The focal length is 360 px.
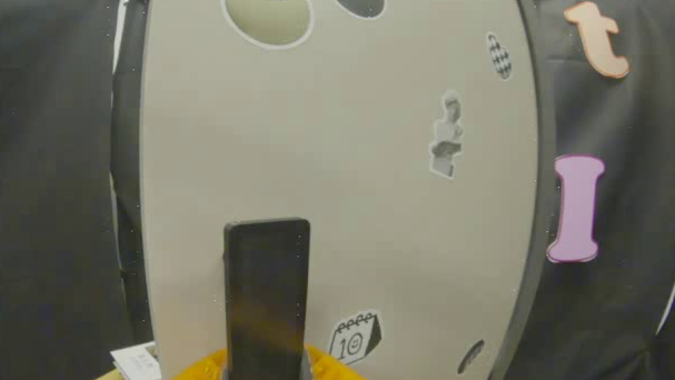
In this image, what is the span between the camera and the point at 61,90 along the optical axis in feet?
2.772

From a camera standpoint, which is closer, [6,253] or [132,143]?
[6,253]

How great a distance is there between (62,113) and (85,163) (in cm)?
20.1

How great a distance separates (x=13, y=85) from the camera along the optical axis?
2.307 ft

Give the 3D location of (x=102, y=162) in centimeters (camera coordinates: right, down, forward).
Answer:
(-73.3, -11.6, 98.2)

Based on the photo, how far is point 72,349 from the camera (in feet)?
2.745

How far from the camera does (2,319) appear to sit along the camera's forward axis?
651mm

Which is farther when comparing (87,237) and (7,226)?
(87,237)

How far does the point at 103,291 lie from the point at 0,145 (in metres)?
0.642

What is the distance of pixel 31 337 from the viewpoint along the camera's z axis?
2.367 ft

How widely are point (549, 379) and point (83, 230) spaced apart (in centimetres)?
155.0

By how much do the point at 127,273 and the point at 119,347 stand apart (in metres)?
0.321

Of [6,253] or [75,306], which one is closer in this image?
[6,253]

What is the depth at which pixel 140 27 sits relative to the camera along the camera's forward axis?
3.403 feet

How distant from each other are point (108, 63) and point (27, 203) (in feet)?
1.956

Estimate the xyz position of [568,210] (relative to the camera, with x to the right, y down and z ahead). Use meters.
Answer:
(0.606, 0.042, 0.804)

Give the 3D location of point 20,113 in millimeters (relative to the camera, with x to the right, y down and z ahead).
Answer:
(-886, -287, 736)

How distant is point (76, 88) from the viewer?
0.886 m

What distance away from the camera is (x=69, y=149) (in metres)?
0.882

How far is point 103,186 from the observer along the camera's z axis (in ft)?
3.224

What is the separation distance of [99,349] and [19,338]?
301mm
